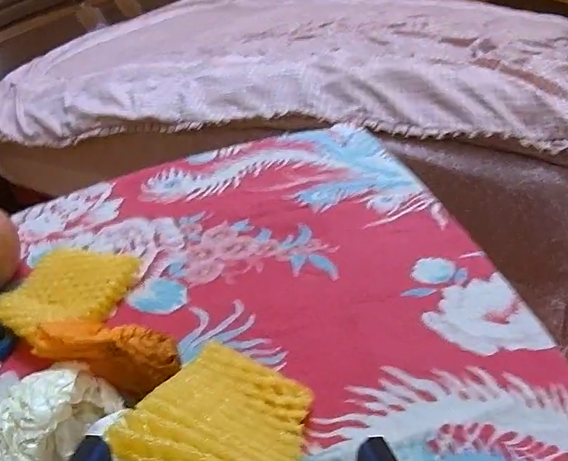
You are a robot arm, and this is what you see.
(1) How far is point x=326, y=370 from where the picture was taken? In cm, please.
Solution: 19 centimetres
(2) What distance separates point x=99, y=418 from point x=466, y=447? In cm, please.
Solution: 14 centimetres
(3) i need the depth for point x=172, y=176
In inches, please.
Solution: 15 inches
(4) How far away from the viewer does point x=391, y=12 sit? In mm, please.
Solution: 1414 millimetres
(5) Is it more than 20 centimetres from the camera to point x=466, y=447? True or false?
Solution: false
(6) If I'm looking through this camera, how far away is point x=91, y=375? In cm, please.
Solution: 15 centimetres
